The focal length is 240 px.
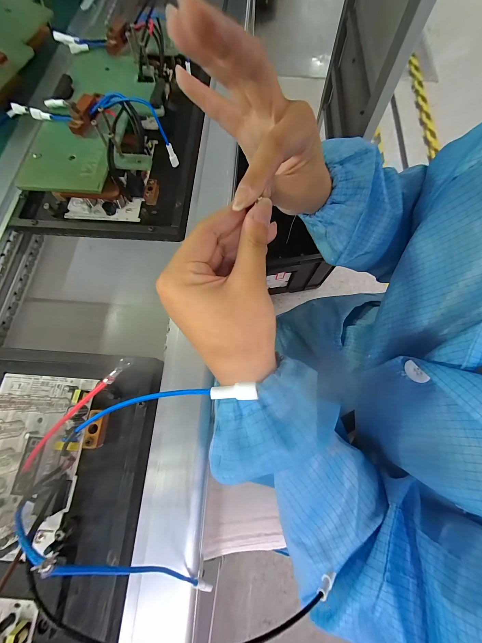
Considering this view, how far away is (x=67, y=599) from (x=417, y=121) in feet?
7.74

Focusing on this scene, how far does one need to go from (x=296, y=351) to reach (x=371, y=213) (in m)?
0.21

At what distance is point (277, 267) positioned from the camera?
0.83 meters

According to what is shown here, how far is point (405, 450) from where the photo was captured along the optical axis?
19.1 centimetres

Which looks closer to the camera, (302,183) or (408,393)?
(302,183)

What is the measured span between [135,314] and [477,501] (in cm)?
37.5

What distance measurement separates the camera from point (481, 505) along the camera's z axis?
0.14m

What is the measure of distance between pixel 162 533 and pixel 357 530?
28.4 centimetres

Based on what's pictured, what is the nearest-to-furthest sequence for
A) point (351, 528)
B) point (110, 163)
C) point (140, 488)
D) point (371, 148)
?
point (351, 528) < point (140, 488) < point (371, 148) < point (110, 163)

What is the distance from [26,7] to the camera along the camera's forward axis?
331 mm

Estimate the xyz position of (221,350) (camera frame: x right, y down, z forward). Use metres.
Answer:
(-0.012, 0.017, 0.138)

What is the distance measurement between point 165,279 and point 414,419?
220 mm

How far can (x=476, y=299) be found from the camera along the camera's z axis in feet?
0.59

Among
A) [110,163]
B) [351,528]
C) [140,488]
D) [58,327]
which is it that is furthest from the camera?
[58,327]

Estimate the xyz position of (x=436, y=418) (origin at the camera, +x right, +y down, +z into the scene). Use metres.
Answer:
(0.151, 0.075, 0.182)

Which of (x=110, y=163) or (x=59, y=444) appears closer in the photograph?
(x=59, y=444)

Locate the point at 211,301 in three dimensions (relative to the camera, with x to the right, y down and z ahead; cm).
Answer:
(-1.7, -1.1, 13.3)

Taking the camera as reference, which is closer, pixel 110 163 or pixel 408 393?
pixel 408 393

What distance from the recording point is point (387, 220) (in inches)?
9.52

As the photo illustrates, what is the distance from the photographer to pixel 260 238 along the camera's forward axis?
0.15m

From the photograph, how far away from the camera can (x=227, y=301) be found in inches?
5.32

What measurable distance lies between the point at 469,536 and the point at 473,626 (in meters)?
0.05

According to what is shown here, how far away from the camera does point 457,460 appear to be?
163 millimetres
